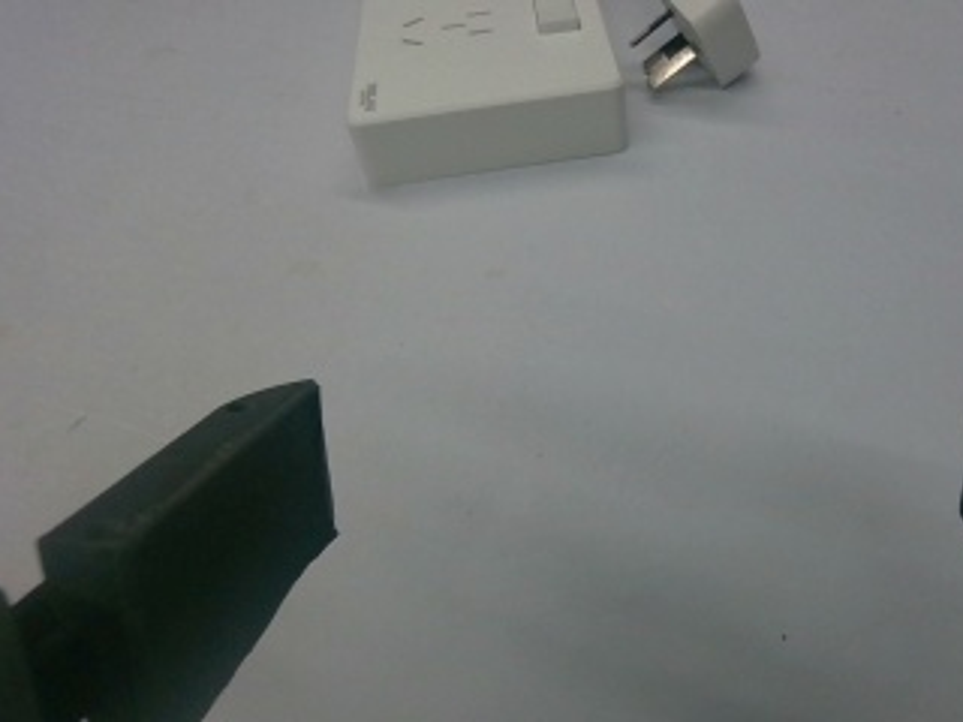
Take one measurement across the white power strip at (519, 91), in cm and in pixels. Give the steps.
Real size ≈ 8.4 cm
Edge pixels: (353, 91), (621, 91)
Size in the image = 621 − 353 = 268 px
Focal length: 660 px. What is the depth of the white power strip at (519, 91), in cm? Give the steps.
Distance = focal length × real size / size in the image = 660 × 8.4 / 268 = 20.7 cm
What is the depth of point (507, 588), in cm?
13.6
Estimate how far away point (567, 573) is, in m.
0.137
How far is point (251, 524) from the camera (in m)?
0.073
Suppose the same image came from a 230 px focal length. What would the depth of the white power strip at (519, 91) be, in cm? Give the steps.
Distance = focal length × real size / size in the image = 230 × 8.4 / 268 = 7.2 cm
